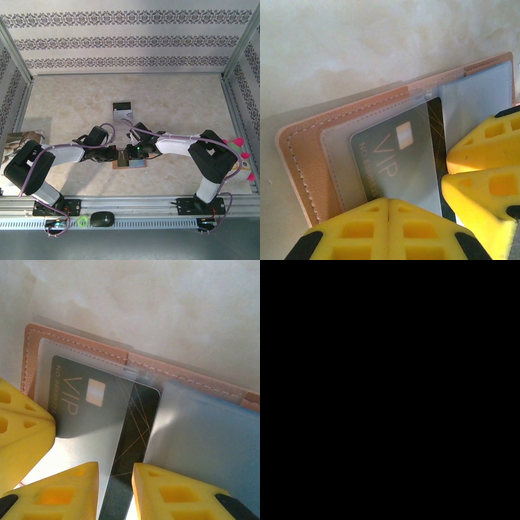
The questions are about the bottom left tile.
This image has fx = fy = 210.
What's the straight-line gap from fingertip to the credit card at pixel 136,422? Around 25 mm, I'd say.
